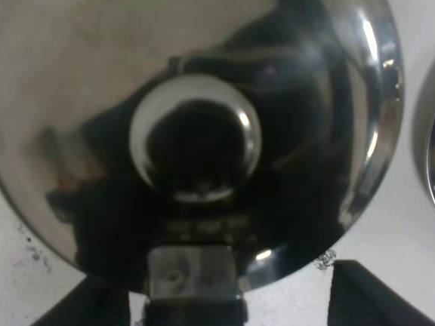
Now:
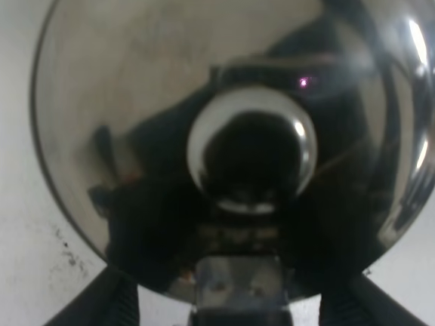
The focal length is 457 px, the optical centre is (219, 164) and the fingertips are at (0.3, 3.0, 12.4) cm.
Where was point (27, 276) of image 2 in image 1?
out of view
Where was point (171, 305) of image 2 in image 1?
[137, 299]
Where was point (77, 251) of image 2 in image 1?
[41, 246]
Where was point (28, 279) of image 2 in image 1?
out of view
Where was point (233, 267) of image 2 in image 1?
[185, 256]
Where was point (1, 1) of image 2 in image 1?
out of view
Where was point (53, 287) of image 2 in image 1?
[17, 283]
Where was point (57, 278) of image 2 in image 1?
[20, 274]
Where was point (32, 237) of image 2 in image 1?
out of view
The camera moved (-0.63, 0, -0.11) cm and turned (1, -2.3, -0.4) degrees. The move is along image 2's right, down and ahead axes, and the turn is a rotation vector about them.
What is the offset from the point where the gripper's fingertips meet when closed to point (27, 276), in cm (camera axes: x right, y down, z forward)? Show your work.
Same point in image 1: out of view, so can't triangulate
Depth by eye: about 18.8 cm
Right of the camera = (x - centre x) * depth / focal length = (27 - 219) * 18.8 / 457 = -7.9 cm
Down from the camera = (y - centre y) * depth / focal length = (276 - 164) * 18.8 / 457 = 4.6 cm
From the fingertips = (right, down, depth) - fingertips = (-7.9, 4.6, 18.8) - (0.3, 3.0, 12.4) = (-8.2, 1.6, 6.4) cm
Would closing now pinch that exact spot? no
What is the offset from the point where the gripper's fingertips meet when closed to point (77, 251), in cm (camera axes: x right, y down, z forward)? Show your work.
Same point in image 1: (41, 246)
Lens distortion: small
With the camera's turn undone = (41, 246) rotated by (-1, 2.3, 0.4) degrees = (61, 252)
Shift in x = 61 - 77 = -16 px
Pixels from centre = 61 - 219 = -158 px
Depth = (focal length * move right - pixels from centre * move ahead) / shift = (457 * (-0.63) - (-158) * (-0.11)) / (-16) = (-287.91 - 17.38) / (-16) = -305.29 / (-16) = 19.1 cm
Right of the camera = (x - centre x) * depth / focal length = (77 - 219) * 19.1 / 457 = -5.9 cm
Down from the camera = (y - centre y) * depth / focal length = (251 - 164) * 19.1 / 457 = 3.6 cm
From the fingertips = (right, down, depth) - fingertips = (-5.9, 3.6, 19.1) - (0.3, 3.0, 12.4) = (-6.2, 0.6, 6.7) cm
Would closing now pinch that exact spot? no
